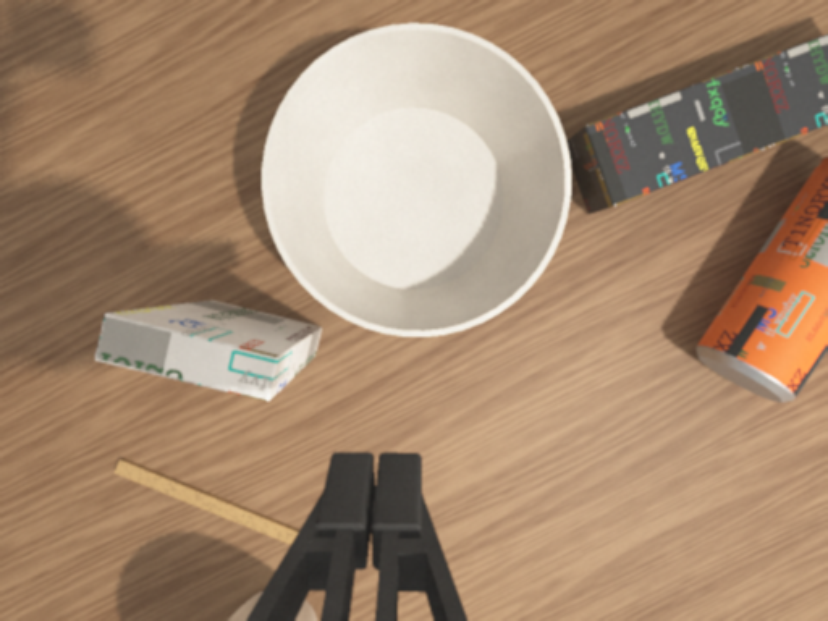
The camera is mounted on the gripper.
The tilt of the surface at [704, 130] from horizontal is 0°.
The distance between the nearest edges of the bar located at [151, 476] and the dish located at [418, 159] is 0.144 metres.
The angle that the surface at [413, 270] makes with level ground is 0°.
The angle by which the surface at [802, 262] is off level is 44°.
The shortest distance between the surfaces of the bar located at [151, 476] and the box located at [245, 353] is 0.089 metres.
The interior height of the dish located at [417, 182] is 0.055 metres.
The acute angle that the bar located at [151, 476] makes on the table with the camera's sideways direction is 24°.
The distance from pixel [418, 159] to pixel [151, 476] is 0.240 metres.
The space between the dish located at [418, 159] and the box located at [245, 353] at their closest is 0.018 metres.
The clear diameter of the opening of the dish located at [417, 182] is 0.140 metres.
